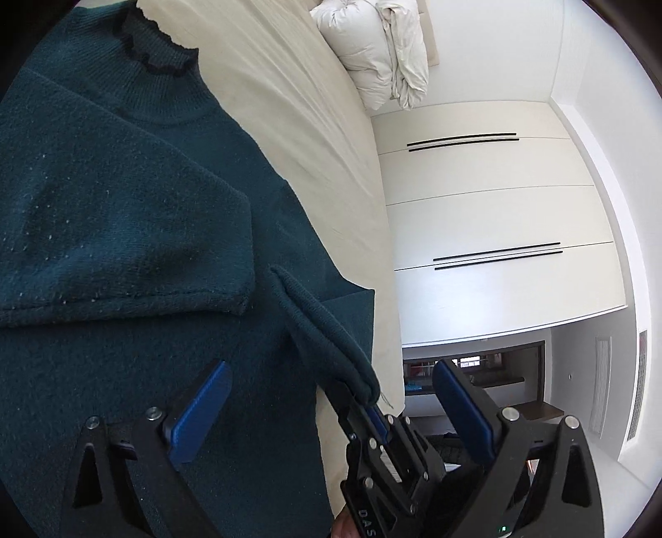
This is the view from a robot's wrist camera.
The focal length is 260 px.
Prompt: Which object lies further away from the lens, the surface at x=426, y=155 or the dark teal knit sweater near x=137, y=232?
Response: The surface at x=426, y=155 is further.

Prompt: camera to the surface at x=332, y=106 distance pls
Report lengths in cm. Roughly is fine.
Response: Estimated at 53cm.

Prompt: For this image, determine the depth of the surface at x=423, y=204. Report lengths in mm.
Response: It's 1666mm away.

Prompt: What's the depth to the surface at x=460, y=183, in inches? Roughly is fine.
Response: Looks like 62in.

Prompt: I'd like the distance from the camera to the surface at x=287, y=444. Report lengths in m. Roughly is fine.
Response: Around 0.20m.

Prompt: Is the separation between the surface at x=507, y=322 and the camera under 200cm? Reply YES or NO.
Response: YES

